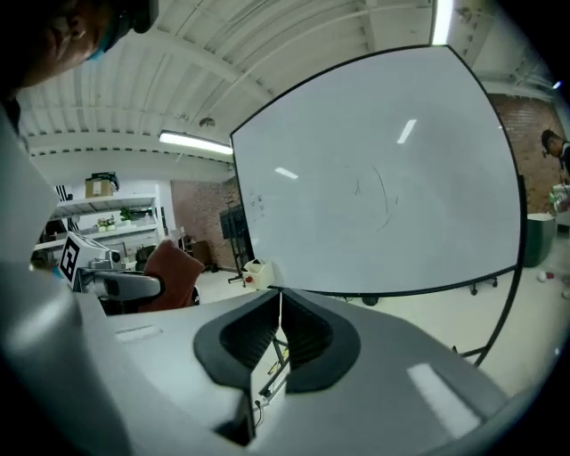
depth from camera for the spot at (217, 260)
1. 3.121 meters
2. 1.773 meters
1
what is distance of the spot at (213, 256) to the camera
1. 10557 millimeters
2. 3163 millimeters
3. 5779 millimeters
2
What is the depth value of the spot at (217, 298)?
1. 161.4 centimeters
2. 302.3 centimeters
1
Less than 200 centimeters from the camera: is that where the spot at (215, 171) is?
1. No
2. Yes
1
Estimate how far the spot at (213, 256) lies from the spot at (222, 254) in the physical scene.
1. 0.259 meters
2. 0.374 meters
2
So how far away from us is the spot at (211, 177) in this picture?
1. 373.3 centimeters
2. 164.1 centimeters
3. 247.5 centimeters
3
